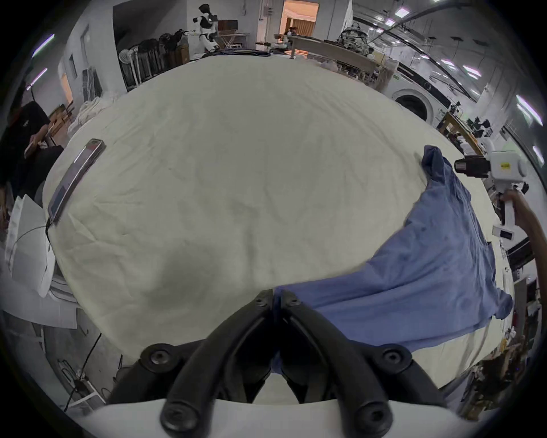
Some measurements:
> Which has the larger depth value, the spot at pixel column 343, row 201 or the spot at pixel column 141, row 283?
the spot at pixel column 343, row 201
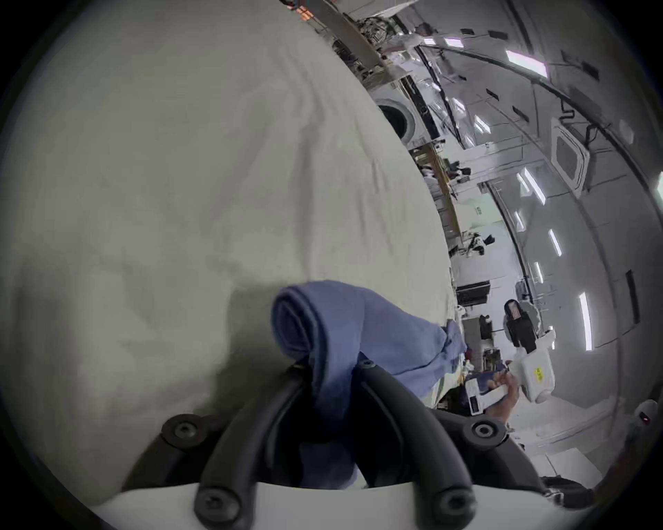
> Which has the larger depth value, the spot at pixel column 189, row 276 or the spot at pixel column 479, row 251?
the spot at pixel column 479, row 251
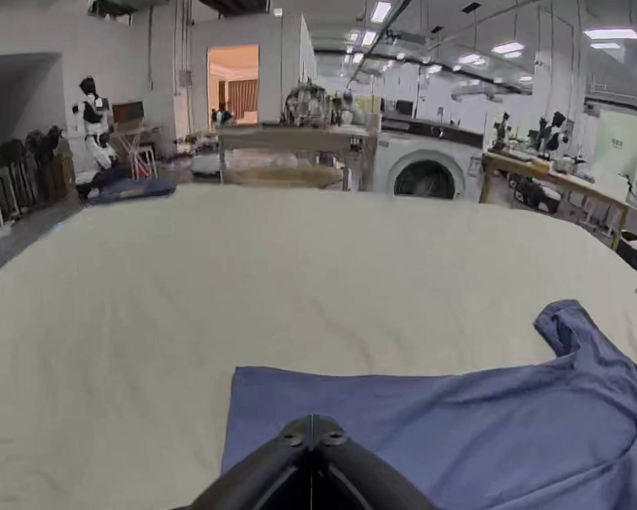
> Which has the larger depth value, the spot at pixel column 246, row 114 or the spot at pixel column 79, row 180?
the spot at pixel column 246, row 114
